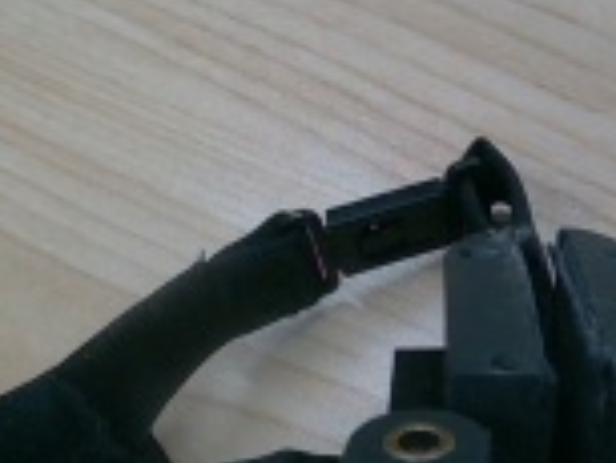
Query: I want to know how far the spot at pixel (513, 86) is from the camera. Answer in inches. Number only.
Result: 5.3
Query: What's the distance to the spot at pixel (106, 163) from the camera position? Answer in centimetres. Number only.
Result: 15.1
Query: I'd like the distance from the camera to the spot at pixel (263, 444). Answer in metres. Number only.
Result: 0.118
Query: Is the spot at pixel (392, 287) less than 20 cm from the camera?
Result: yes
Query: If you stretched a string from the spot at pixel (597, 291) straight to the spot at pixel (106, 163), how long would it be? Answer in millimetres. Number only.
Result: 94
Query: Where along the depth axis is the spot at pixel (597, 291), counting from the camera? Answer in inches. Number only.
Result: 3.2
